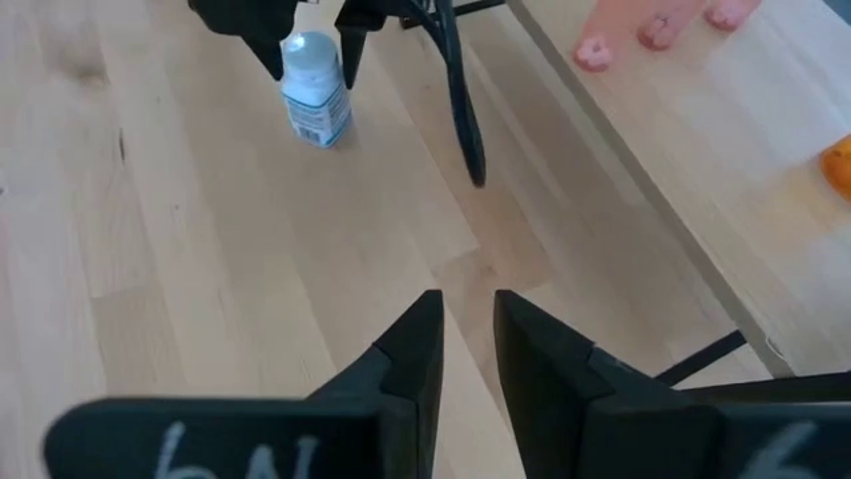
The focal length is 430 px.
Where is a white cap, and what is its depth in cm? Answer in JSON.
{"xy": [309, 48], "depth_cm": 30.6}
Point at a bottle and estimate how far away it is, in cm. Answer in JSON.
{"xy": [314, 92], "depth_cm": 31.7}
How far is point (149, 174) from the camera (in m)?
0.35
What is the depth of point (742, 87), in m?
0.24
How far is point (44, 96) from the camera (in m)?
0.37
